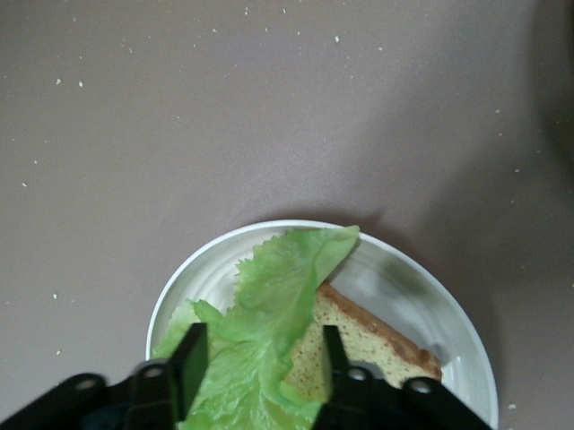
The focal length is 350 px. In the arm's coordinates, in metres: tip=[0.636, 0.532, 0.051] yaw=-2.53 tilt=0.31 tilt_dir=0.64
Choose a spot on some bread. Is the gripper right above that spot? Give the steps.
Bread: pixel (371, 340)
Going straight down, the gripper lands at: (276, 329)
Error right in the image: about 0.046 m
Error up in the image: about -0.009 m
Image right, in the arm's axes = (cos(yaw), sin(yaw)) = (cos(-2.53), sin(-2.53)) = (-0.819, -0.574)
Image up, in the arm's axes = (-sin(yaw), cos(yaw)) = (0.574, -0.819)
Move = error right * image right + error up * image up = 0.046 * (-0.819, -0.574) + (-0.009) * (0.574, -0.819) = (-0.043, -0.019) m
Goal = tip + move = (0.636, 0.532) + (-0.043, -0.019) = (0.593, 0.513) m
Distance to move = sqrt((-0.043)^2 + (-0.019)^2) = 0.047 m
Lined up (within 0.02 m)? 0.047 >= 0.02, so no
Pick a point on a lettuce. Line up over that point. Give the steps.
Lettuce: pixel (244, 391)
Going straight down, the gripper lands at: (276, 329)
Error right in the image: about -0.016 m
Error up in the image: about -0.033 m
Image right, in the arm's axes = (cos(yaw), sin(yaw)) = (cos(-2.53), sin(-2.53)) = (-0.819, -0.574)
Image up, in the arm's axes = (-sin(yaw), cos(yaw)) = (0.574, -0.819)
Move = error right * image right + error up * image up = -0.016 * (-0.819, -0.574) + (-0.033) * (0.574, -0.819) = (-0.006, 0.036) m
Goal = tip + move = (0.636, 0.532) + (-0.006, 0.036) = (0.630, 0.568) m
Distance to move = sqrt((-0.006)^2 + 0.036^2) = 0.036 m
Lined up already (within 0.02 m)? 0.036 >= 0.02, so no
